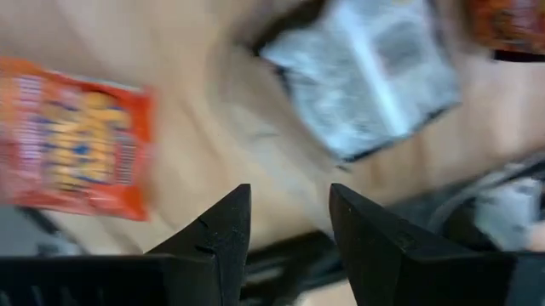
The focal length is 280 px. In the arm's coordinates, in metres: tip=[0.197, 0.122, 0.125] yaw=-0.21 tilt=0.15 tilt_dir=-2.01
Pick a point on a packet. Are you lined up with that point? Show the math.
Packet: at (77, 135)
Spot straight below the gripper: (290, 107)
Offset right in the image ≈ -0.151 m
Offset up in the image ≈ -0.018 m
Image right, in the arm's axes = (cos(yaw), sin(yaw)) = (cos(-0.21), sin(-0.21)) = (0.978, -0.208)
Image up, in the arm's axes = (-sin(yaw), cos(yaw)) = (0.208, 0.978)
Move = offset right × image right + offset up × image up = -0.151 × (0.978, -0.208) + (-0.018) × (0.208, 0.978) = (-0.151, 0.014) m
Goal = tip + move = (0.197, 0.122) + (-0.151, 0.014) = (0.046, 0.136) m
Length of the move = √((-0.151)² + 0.014²) = 0.152 m
Lined up (within 0.02 m)? 0.152 ≥ 0.02, so no
